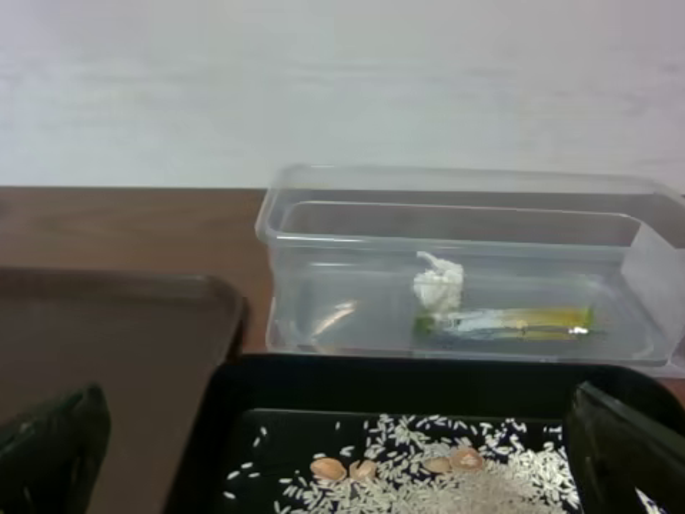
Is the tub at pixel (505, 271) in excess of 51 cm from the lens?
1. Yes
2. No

2

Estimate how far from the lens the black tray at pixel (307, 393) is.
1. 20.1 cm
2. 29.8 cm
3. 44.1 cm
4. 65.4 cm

2

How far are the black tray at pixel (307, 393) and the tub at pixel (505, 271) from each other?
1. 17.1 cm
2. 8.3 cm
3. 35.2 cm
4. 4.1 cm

1

